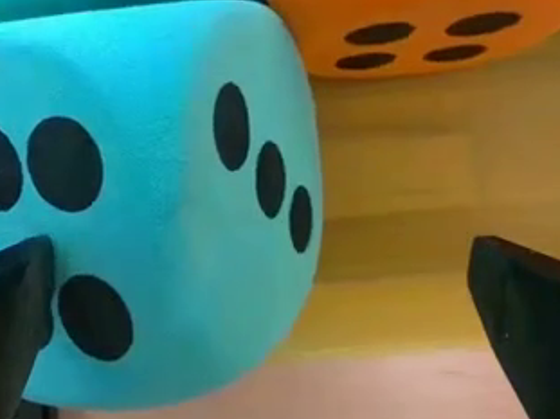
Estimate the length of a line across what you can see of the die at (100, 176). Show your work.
Real span ≈ 7.6 cm
Edges: (83, 12), (126, 407)
Apparent span = √((126 - 83)² + (407 - 12)²) = 397 px
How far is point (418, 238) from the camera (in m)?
0.193
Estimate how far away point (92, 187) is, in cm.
10.4
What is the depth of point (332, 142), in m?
0.200
